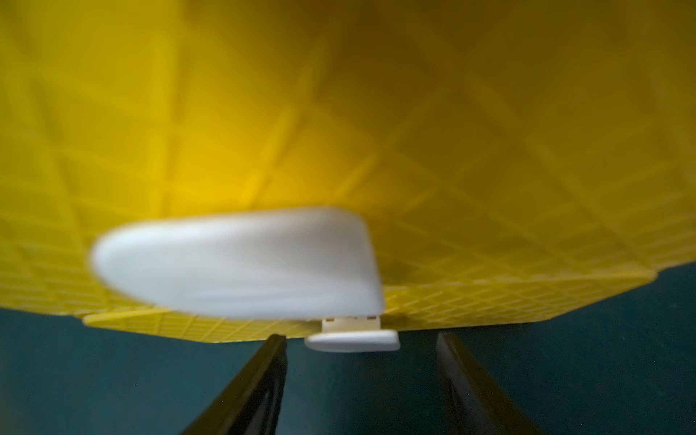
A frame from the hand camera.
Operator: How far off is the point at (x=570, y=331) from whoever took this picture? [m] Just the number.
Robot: 0.125
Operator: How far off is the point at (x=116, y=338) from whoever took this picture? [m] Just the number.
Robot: 0.158
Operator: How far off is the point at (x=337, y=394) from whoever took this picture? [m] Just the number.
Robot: 0.126
